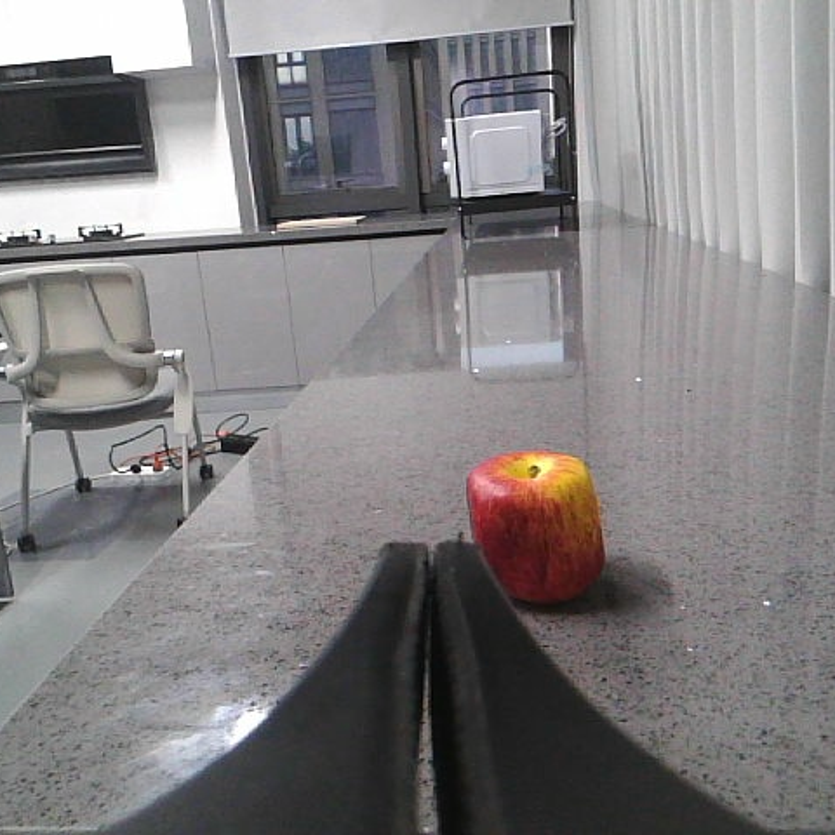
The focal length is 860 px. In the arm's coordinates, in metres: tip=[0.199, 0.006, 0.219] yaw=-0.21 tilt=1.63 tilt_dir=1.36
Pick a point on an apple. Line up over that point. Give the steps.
Apple: pixel (531, 500)
Spot straight below the gripper: (439, 765)
Gap right in the picture ≈ 0.045 m
Gap up in the picture ≈ 0.254 m
Picture right, in the arm's axes = (cos(yaw), sin(yaw)) = (cos(-0.21), sin(-0.21)) = (0.978, -0.208)
Picture up, in the arm's axes = (-sin(yaw), cos(yaw)) = (0.208, 0.978)
Move = gap right × picture right + gap up × picture up = 0.045 × (0.978, -0.208) + 0.254 × (0.208, 0.978) = (0.097, 0.239) m
Target = tip + move = (0.199, 0.006) + (0.097, 0.239) = (0.296, 0.245) m
Length of the move = √(0.097² + 0.239²) = 0.258 m
Lined up before the move (within 0.02 m)? 0.258 ≥ 0.02, so no
